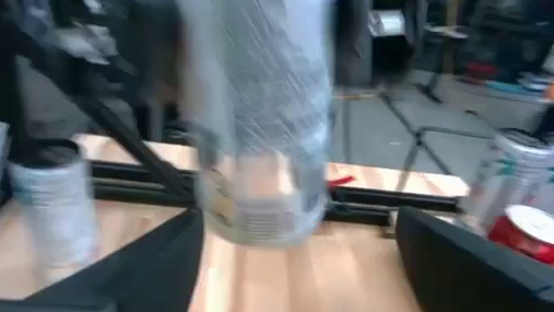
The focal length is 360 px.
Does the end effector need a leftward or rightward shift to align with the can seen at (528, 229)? right
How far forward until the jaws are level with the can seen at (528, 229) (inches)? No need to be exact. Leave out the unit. 7
